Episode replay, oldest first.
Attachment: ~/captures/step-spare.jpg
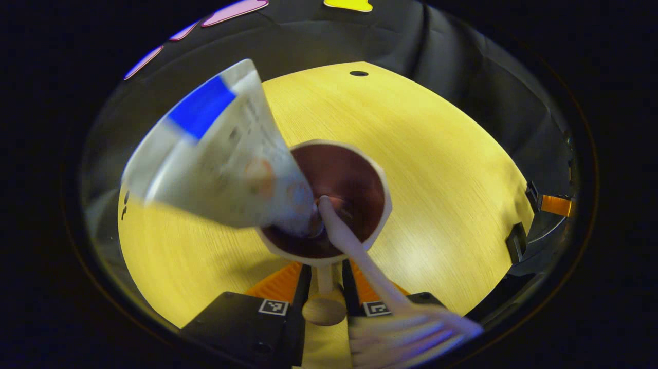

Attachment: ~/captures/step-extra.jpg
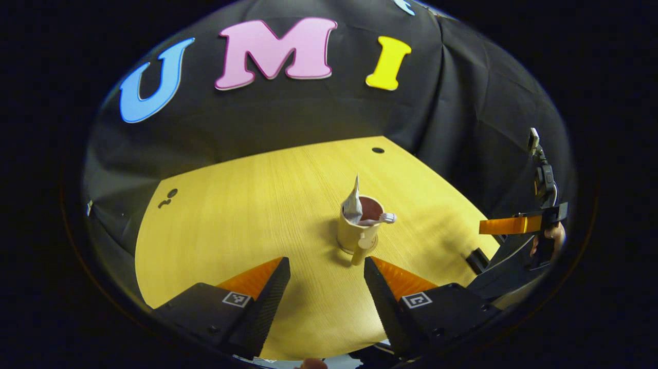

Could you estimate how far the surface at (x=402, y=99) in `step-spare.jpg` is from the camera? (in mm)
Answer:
About 280 mm
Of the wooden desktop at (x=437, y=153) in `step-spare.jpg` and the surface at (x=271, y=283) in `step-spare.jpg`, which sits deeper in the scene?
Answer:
The wooden desktop at (x=437, y=153) in `step-spare.jpg`
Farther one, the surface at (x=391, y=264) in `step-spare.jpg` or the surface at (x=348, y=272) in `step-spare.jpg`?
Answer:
The surface at (x=391, y=264) in `step-spare.jpg`
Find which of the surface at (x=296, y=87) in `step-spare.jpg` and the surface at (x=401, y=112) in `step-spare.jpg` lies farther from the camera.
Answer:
The surface at (x=296, y=87) in `step-spare.jpg`
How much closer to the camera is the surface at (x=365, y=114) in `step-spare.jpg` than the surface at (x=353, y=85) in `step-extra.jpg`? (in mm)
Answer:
197 mm
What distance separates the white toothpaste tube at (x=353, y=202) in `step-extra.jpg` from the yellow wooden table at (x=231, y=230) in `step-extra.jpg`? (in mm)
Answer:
About 294 mm
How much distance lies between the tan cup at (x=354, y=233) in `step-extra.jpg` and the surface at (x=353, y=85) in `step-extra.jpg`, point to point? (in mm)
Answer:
About 531 mm
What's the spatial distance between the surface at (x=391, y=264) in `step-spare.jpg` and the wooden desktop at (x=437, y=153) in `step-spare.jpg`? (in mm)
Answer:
About 199 mm
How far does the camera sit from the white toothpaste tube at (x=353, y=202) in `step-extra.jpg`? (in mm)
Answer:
About 232 mm
